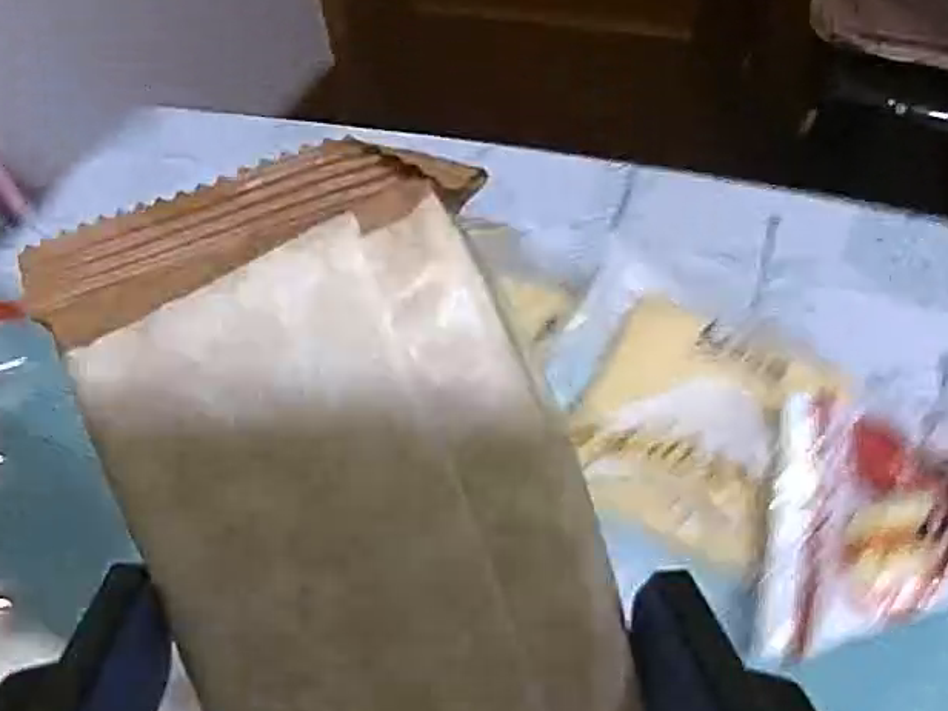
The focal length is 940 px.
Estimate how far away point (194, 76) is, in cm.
147.9
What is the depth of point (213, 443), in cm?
11.3
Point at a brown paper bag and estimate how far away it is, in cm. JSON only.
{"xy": [382, 585], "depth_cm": 10.9}
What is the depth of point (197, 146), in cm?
62.0
